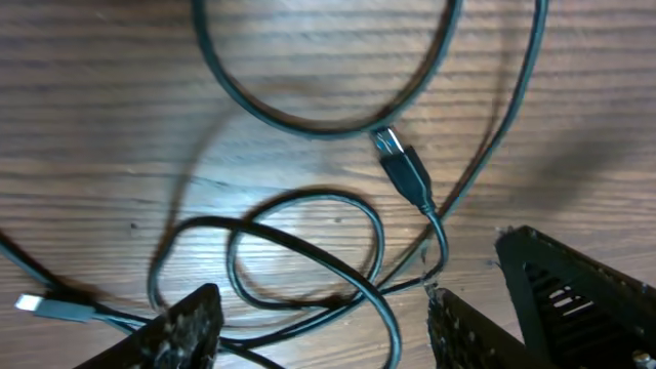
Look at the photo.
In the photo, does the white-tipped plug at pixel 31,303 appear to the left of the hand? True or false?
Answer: True.
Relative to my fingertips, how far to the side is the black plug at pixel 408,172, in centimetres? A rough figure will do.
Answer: right: 4
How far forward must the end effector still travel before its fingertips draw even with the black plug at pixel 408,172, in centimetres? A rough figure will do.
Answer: 8
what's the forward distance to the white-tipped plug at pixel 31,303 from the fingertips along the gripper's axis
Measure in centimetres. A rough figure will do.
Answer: 5
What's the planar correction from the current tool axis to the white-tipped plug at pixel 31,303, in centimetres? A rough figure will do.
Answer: left: 14, then down: 5
